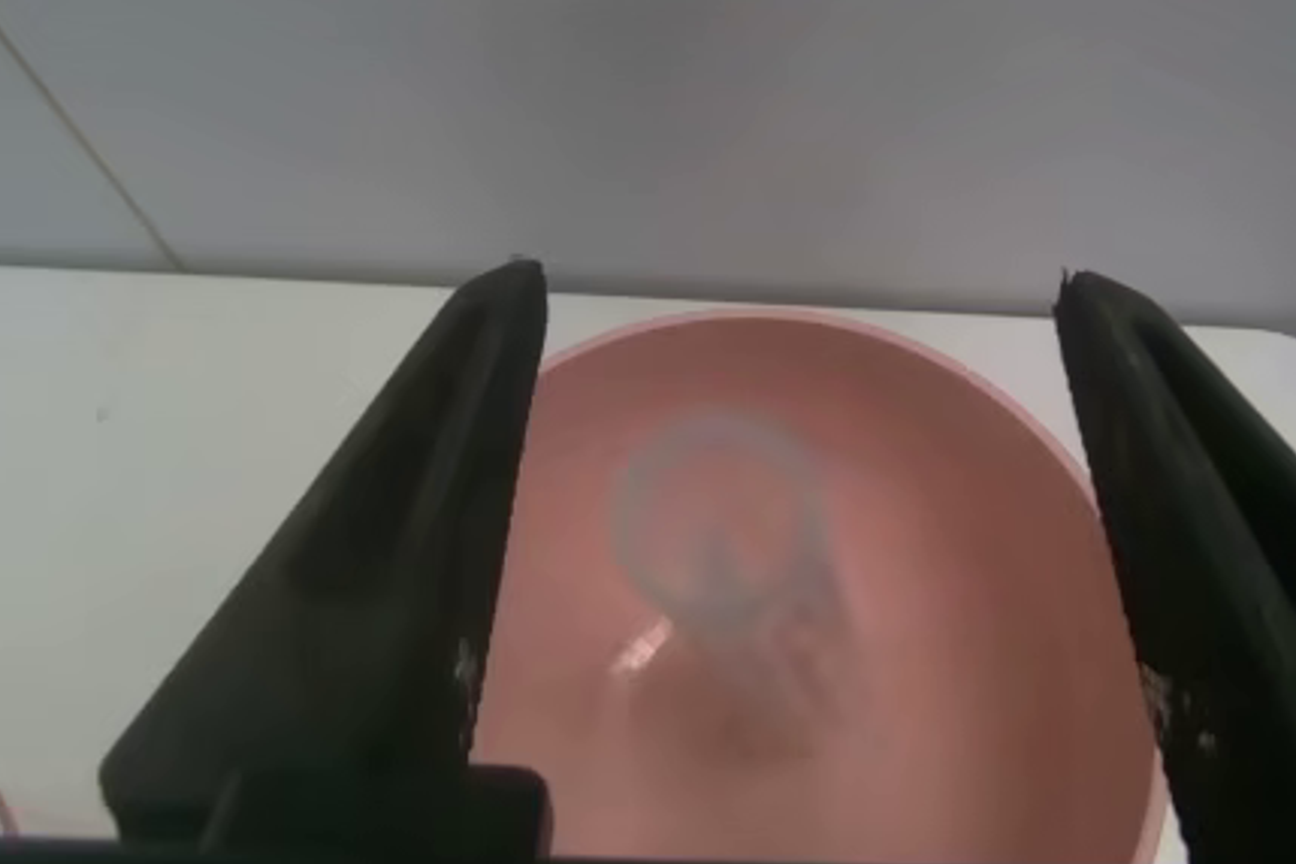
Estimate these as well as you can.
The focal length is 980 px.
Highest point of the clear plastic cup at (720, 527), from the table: 5 cm.
